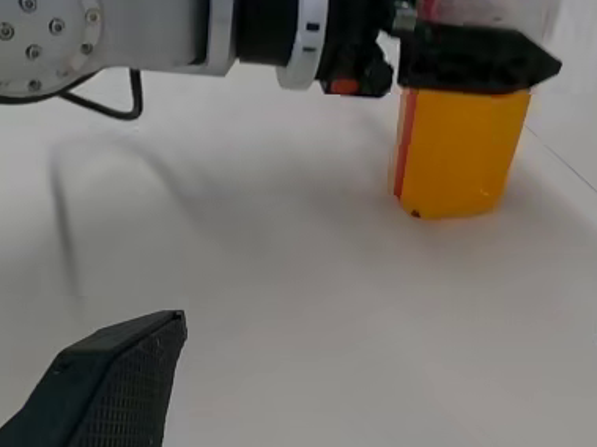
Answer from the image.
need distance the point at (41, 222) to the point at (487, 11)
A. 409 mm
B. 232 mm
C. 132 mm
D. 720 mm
B. 232 mm
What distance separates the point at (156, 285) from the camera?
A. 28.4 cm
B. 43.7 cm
A. 28.4 cm
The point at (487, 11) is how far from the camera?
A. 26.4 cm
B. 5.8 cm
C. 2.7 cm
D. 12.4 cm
A. 26.4 cm
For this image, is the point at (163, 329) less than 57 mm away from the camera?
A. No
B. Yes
A. No
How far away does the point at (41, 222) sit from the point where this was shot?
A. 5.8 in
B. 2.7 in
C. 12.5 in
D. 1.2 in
C. 12.5 in
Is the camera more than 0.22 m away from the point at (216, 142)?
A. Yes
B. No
A. Yes
